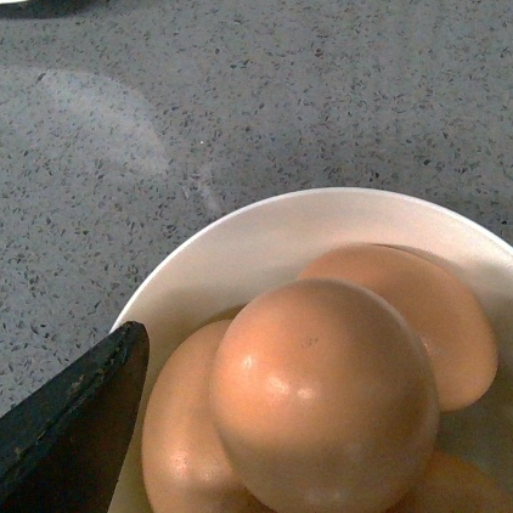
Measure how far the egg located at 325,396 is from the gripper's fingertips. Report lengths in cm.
approximately 2.7 centimetres

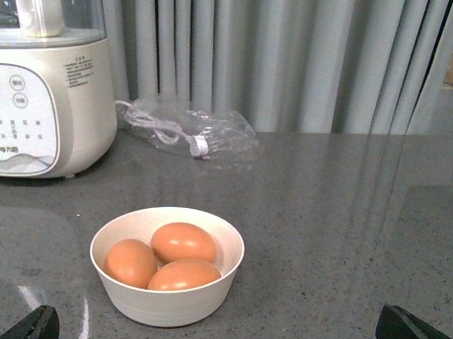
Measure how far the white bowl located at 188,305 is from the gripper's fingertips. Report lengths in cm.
approximately 17.2 centimetres

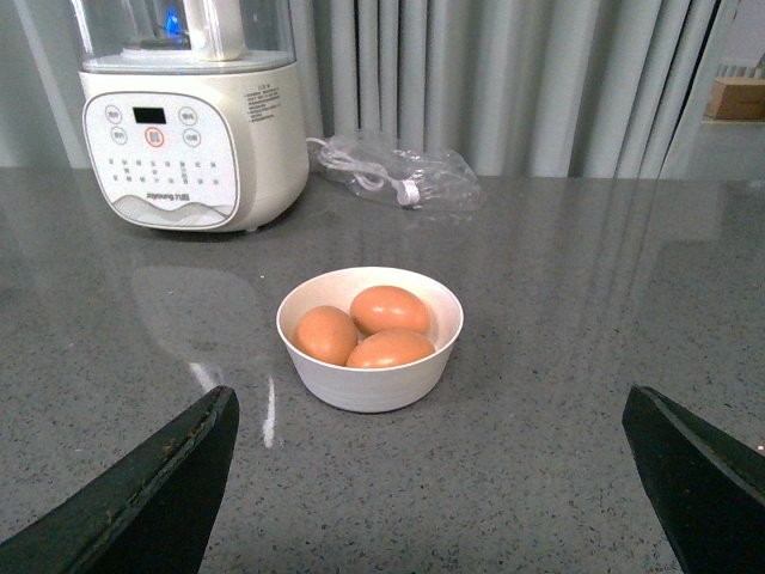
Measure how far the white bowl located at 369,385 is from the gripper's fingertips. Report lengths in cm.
approximately 16.9 centimetres

